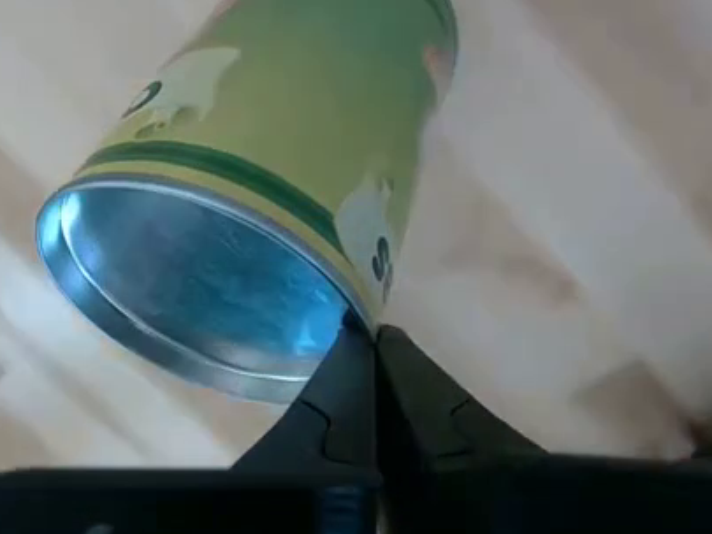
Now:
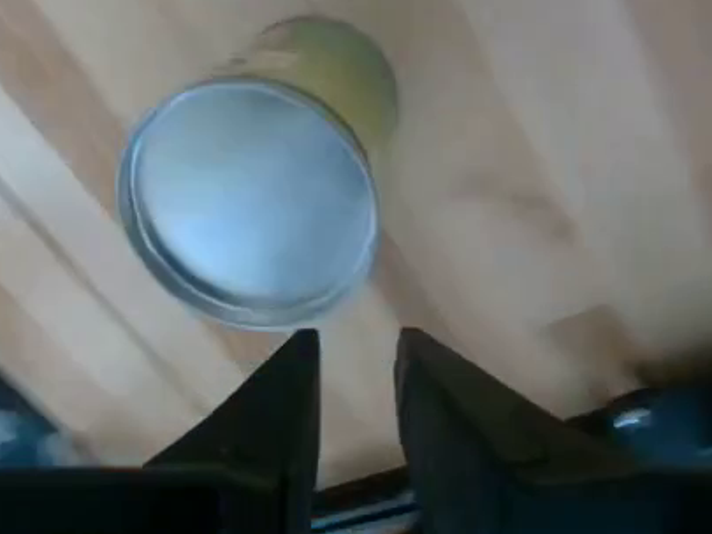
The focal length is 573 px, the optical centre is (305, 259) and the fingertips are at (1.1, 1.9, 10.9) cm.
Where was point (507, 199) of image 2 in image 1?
[499, 267]
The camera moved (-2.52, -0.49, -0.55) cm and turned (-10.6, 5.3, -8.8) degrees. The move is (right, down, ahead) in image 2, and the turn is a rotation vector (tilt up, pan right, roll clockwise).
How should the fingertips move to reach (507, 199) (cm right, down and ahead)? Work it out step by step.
Same point in image 1: (499, 267)
Lens distortion: small
Corrected for the turn = (499, 267) rotated by (10.6, -5.3, 8.8) degrees = (448, 187)
Shift in x = 448 − 507 = -59 px
Pixels from centre = 448 − 305 = 143 px
Depth = (focal length × move right − pixels from centre × move ahead) / shift = (573 × (-2.52) − 143 × (-0.55)) / (-59) = (-1443.96 − (-78.65)) / (-59) = -1365.31 / (-59) = 23.1 cm
Right of the camera = (x − centre x) × depth / focal length = (507 − 305) × 23.1 / 573 = 8.1 cm
Down from the camera = (y − centre y) × depth / focal length = (199 − 259) × 23.1 / 573 = -2.4 cm
From the fingertips = (right, down, depth) − fingertips = (8.1, -2.4, 23.1) − (1.1, 1.9, 10.9) = (7.0, -4.3, 12.2) cm
Would the fingertips close on that exact spot? no
